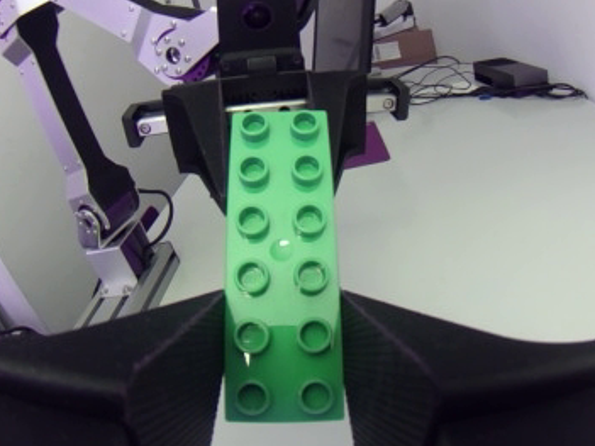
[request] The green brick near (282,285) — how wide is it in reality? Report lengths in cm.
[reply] 3.1 cm
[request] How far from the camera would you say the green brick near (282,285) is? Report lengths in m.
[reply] 0.106 m
